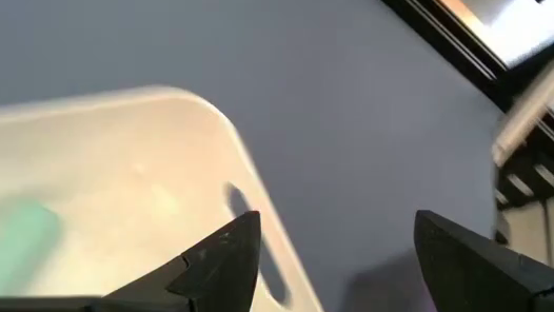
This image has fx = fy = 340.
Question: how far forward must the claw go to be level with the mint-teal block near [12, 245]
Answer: 1.4 centimetres

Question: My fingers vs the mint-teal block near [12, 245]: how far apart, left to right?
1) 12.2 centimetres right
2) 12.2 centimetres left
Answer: 2

